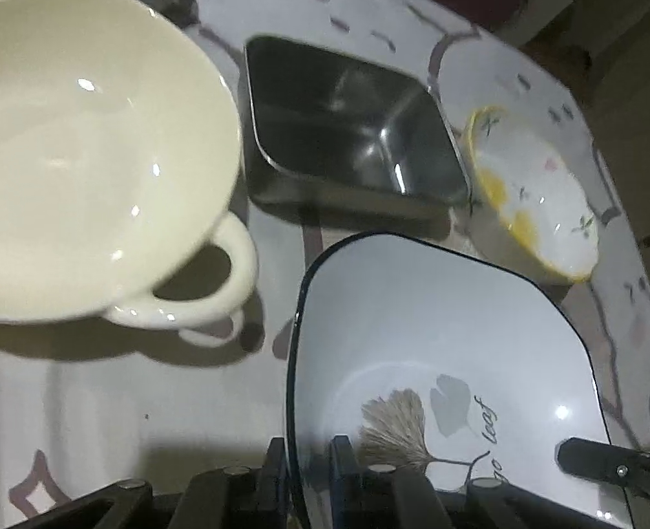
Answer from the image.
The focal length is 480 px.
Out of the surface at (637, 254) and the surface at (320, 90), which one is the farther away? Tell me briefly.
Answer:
That would be the surface at (637, 254).
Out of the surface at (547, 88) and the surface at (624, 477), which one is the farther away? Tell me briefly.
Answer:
That would be the surface at (547, 88).
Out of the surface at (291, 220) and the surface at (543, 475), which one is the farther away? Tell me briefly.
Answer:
That would be the surface at (291, 220).
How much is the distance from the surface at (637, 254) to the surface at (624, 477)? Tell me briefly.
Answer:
Approximately 40.7 cm.
